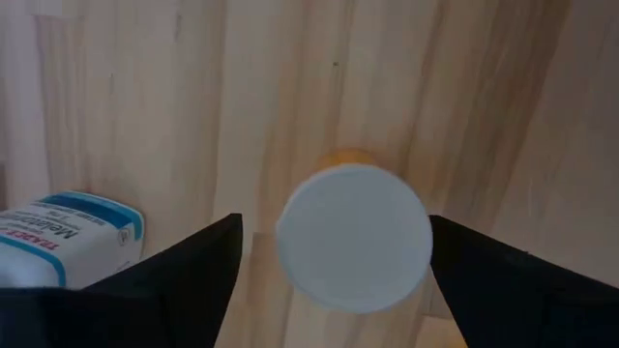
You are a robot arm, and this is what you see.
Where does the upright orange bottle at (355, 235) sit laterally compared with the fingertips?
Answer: right by 0.2 cm
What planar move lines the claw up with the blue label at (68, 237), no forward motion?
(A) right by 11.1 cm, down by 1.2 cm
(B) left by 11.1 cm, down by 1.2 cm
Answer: B
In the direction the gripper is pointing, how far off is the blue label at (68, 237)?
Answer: 1.5 cm
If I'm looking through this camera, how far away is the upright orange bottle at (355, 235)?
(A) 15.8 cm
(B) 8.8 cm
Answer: B
